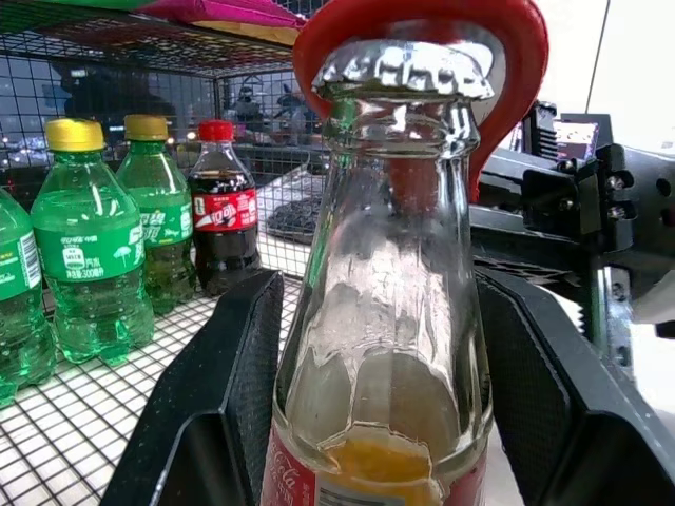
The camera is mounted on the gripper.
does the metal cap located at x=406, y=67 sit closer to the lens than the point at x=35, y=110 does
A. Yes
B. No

A. Yes

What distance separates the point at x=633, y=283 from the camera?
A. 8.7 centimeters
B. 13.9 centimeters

B. 13.9 centimeters

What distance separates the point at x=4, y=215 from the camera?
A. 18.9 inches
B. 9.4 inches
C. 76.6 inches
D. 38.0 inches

B. 9.4 inches

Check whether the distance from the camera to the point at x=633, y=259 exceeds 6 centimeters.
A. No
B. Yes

B. Yes

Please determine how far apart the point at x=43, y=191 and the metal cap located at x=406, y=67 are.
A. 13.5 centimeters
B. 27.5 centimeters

B. 27.5 centimeters

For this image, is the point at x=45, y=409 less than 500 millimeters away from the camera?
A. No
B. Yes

B. Yes

